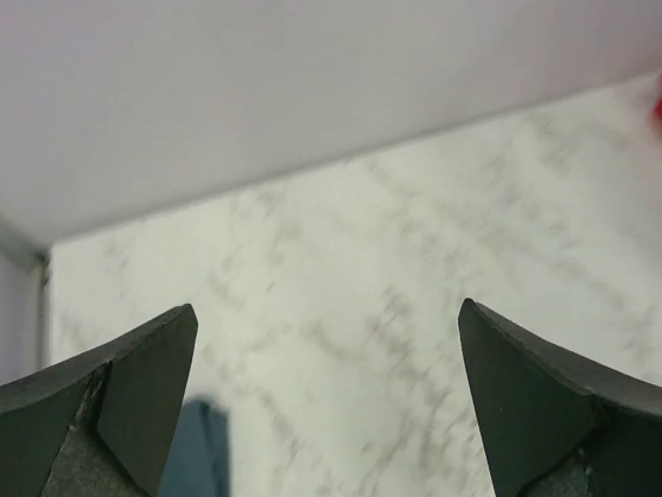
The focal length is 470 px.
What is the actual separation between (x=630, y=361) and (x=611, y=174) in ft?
0.939

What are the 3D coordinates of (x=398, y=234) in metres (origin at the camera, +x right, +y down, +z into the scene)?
(0.093, -0.020, 0.648)

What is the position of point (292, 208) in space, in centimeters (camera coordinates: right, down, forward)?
(-5.7, -5.9, 68.5)

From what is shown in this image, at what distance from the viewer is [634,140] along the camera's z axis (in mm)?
710

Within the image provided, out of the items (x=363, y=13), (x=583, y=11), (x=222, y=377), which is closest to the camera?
(x=363, y=13)

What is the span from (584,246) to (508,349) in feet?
1.936

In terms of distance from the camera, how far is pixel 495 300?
585 millimetres

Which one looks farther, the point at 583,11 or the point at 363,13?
the point at 583,11

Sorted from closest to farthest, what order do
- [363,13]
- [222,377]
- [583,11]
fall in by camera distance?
[363,13]
[222,377]
[583,11]

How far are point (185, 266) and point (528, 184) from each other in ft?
1.656

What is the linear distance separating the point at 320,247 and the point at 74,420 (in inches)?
22.37

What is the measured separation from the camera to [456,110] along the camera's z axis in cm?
69.0

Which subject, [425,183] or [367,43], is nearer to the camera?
[367,43]

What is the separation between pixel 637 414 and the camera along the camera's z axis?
0.213 ft

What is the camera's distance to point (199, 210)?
0.695m

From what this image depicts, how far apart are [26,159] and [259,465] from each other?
442 millimetres

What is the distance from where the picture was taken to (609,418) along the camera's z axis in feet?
0.227

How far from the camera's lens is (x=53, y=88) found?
481 millimetres

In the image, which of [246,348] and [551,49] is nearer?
[246,348]

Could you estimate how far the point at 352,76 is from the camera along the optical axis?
58.4 cm

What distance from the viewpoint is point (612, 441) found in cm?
6.8

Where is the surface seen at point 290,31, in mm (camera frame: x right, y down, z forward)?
(-45, -237, 510)

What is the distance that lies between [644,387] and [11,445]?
0.339ft
